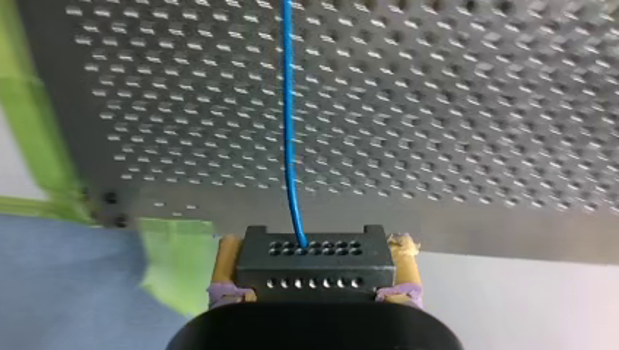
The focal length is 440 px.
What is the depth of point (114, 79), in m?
0.317
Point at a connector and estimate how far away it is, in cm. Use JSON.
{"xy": [314, 270], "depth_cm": 10.8}
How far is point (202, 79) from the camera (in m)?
0.309
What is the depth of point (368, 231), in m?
0.126
